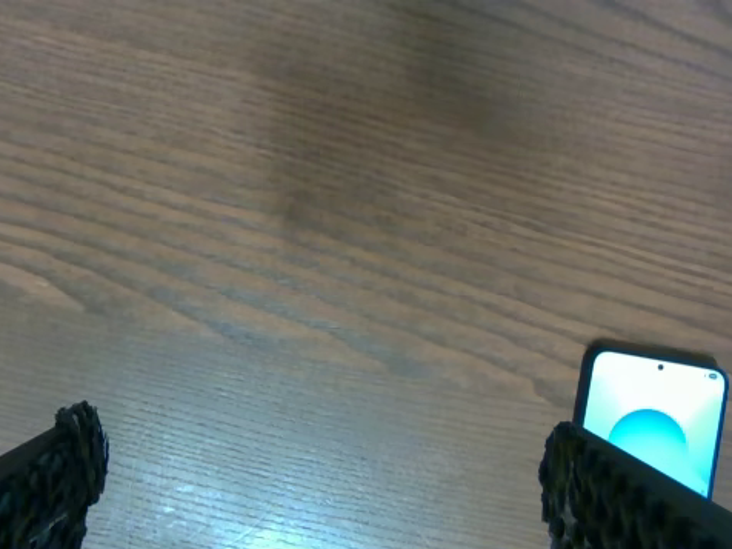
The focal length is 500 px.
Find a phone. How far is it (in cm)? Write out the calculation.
Location: (652, 391)
Endpoints: (575, 404), (722, 428)
Size in the image = √((722 - 575)² + (428 - 404)²) = 149 px
Real size ≈ 7.8 cm
Depth = focal length · real size / size in the image = 500 · 7.8 / 149 = 26.2 cm
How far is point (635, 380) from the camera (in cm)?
26.3
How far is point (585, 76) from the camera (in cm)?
27.6
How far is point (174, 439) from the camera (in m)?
0.26
